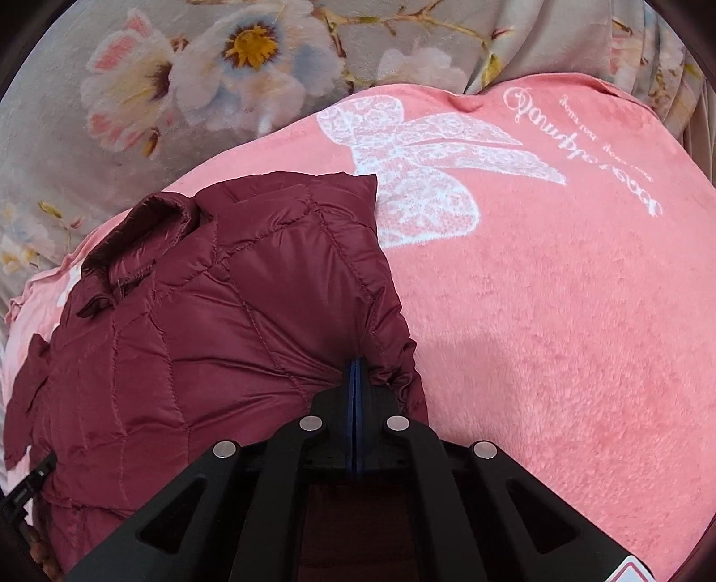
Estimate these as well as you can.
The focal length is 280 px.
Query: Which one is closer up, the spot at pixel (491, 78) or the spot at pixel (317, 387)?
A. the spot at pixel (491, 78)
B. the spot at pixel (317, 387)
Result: B.
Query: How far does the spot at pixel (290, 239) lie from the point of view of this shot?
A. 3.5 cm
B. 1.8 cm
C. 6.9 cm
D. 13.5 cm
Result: D.
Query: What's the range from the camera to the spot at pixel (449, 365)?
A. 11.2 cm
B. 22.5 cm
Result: A.
